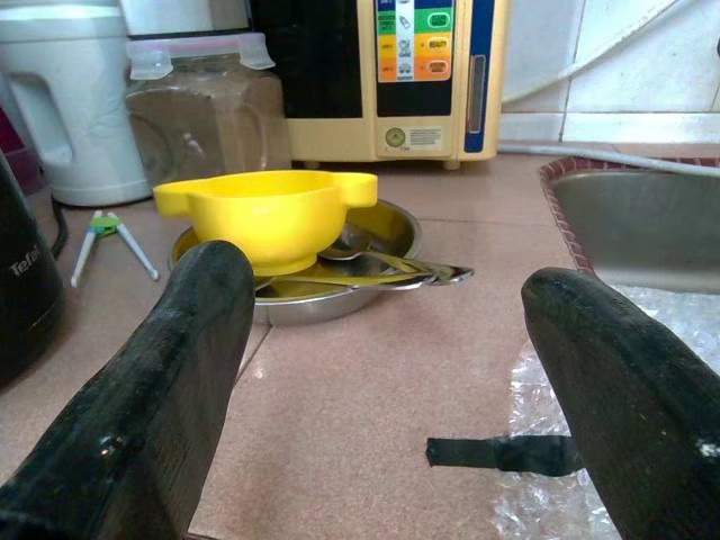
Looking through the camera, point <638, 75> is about 53 cm away.
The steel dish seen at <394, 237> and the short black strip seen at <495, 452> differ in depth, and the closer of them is the short black strip.
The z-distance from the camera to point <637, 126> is 56 cm.
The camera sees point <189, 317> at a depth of 7 cm.
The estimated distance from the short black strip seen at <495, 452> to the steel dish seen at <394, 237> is 17 cm.
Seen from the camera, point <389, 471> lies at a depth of 18 cm.
